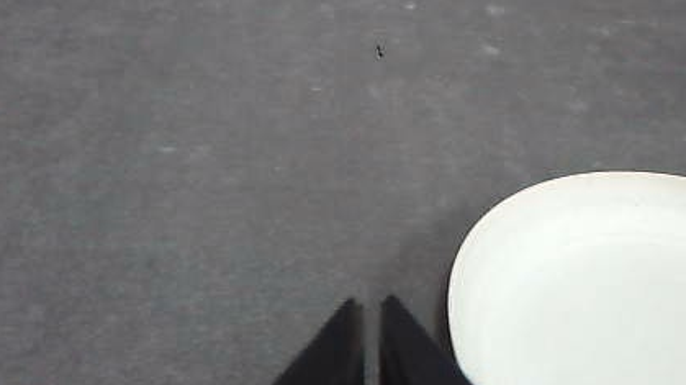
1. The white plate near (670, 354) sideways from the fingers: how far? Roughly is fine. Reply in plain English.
It comes to 11 centimetres right.
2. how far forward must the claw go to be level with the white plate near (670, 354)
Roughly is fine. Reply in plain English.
13 centimetres.
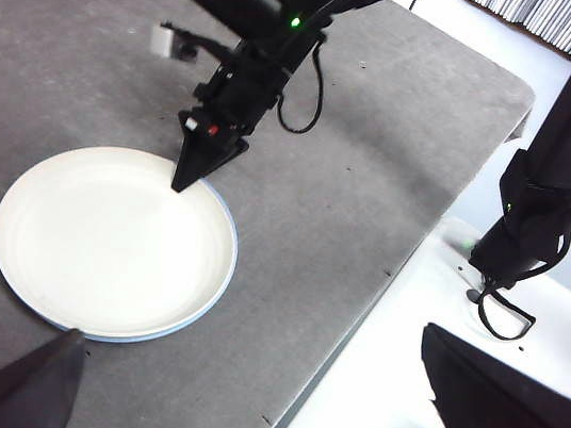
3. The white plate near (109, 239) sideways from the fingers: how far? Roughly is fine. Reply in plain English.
It comes to 14 centimetres left.
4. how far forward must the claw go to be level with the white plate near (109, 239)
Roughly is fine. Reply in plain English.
33 centimetres.
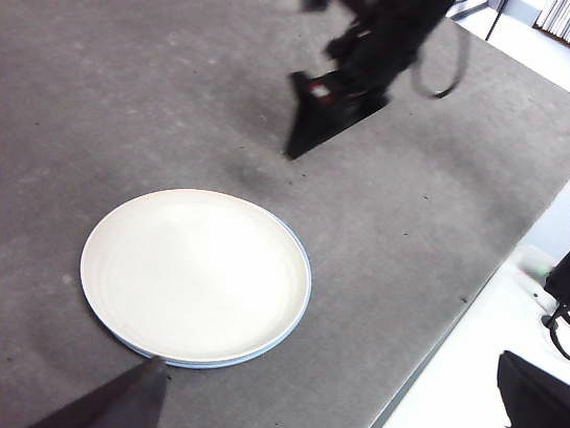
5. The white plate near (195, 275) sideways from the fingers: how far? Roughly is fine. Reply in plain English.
It comes to 14 centimetres left.
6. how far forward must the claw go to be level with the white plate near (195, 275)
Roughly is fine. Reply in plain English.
33 centimetres.
